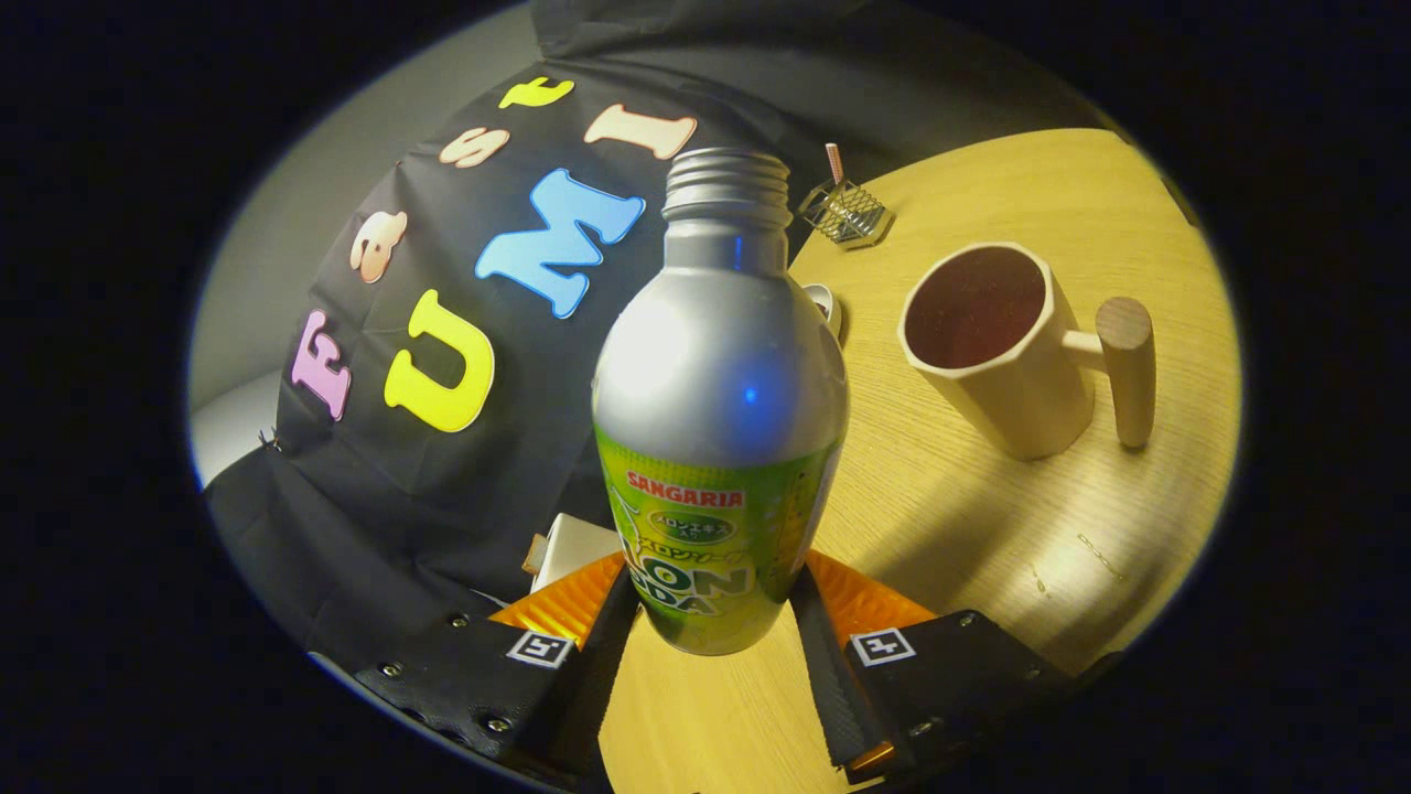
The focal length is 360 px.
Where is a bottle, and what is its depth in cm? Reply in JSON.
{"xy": [718, 378], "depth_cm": 6.8}
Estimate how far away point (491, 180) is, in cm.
58.1
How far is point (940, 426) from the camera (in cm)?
24.7
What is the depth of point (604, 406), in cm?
7.8
